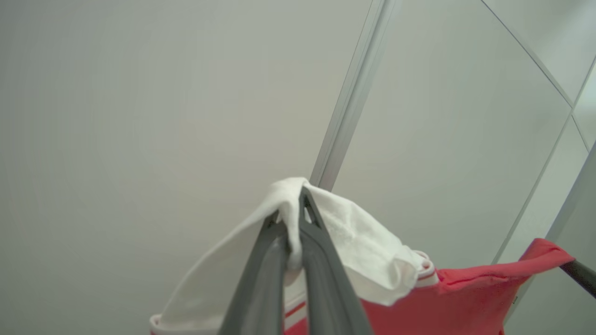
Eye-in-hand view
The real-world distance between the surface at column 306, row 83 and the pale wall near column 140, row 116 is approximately 27.6 cm.
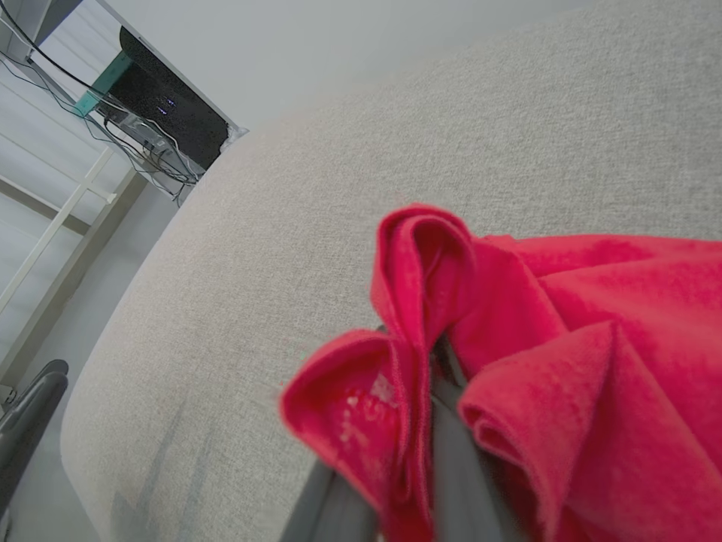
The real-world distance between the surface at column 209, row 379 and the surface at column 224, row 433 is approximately 5.2 cm.
